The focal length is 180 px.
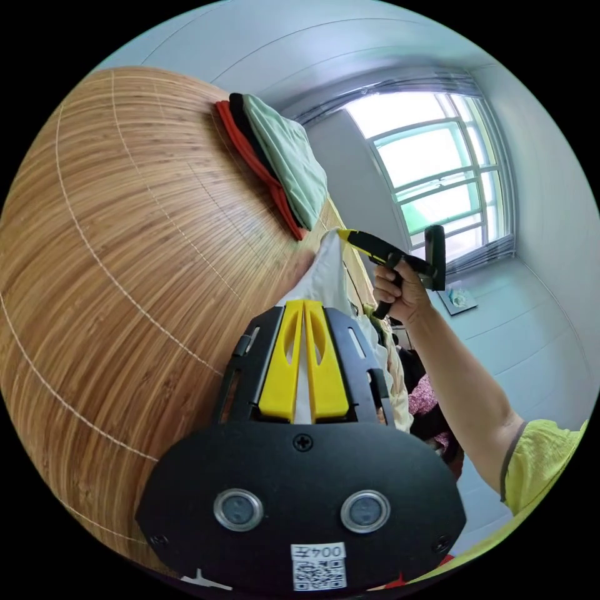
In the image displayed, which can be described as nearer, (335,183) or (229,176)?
(229,176)

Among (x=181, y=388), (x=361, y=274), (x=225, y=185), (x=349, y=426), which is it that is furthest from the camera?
(x=361, y=274)

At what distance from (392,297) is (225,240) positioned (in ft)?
0.864

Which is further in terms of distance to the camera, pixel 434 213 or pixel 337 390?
pixel 434 213

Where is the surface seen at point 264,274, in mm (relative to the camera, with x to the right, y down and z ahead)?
(-48, -40, 217)

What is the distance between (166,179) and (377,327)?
2.646ft

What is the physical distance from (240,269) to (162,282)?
88 millimetres

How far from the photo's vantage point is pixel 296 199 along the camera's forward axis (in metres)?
0.305

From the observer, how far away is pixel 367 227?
2.118 m

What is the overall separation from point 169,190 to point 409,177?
2587 millimetres

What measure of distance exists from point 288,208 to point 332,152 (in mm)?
2063

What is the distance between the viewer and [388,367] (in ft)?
2.355

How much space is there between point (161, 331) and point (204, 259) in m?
0.076

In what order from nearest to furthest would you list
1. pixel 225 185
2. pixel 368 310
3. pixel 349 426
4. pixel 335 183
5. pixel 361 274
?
pixel 349 426
pixel 225 185
pixel 368 310
pixel 361 274
pixel 335 183

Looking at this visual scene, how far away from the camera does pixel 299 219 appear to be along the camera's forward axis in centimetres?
32.9

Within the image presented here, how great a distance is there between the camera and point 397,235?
2114 mm

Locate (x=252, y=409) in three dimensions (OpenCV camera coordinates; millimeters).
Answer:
(-20, 40, 61)

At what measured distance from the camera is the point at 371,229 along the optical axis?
6.978ft

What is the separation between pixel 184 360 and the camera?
101 millimetres

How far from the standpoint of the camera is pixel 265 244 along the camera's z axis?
240 millimetres

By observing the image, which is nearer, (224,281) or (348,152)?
(224,281)

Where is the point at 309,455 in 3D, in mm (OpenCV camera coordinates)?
(2, 45, 42)

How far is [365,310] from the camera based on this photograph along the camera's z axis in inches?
32.51
